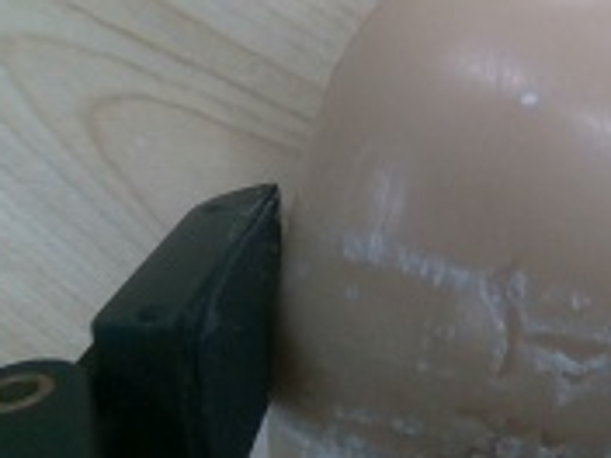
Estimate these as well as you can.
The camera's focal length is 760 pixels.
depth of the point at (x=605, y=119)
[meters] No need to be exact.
About 0.07 meters from the camera.
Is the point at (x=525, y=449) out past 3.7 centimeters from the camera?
yes
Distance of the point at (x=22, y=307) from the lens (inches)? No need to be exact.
Its depth is about 5 inches.
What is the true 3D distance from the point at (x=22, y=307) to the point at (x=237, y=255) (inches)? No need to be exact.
Looks like 2 inches.
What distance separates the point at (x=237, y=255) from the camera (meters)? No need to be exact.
0.08 meters from the camera.
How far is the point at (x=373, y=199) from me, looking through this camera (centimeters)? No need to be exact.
Looks like 8 centimeters.
